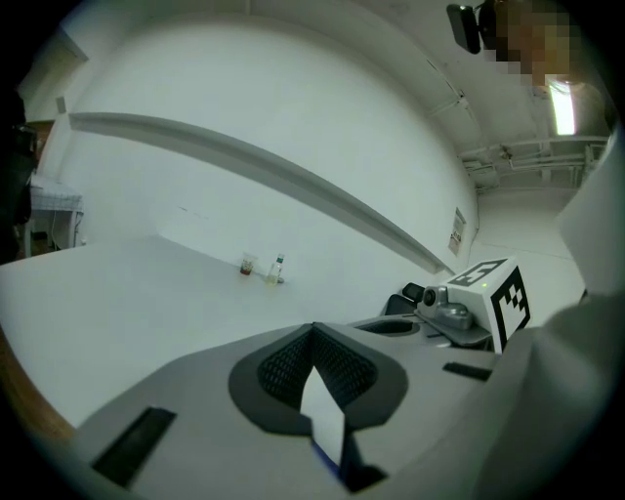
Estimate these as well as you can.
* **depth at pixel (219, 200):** 33 inches
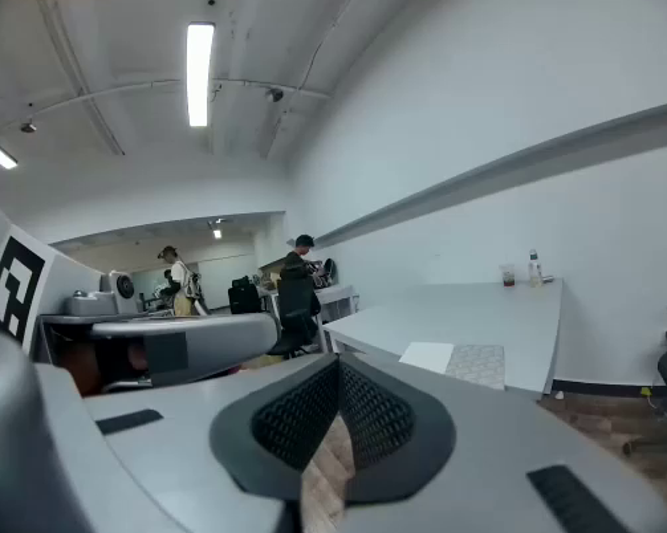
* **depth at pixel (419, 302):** 46 inches
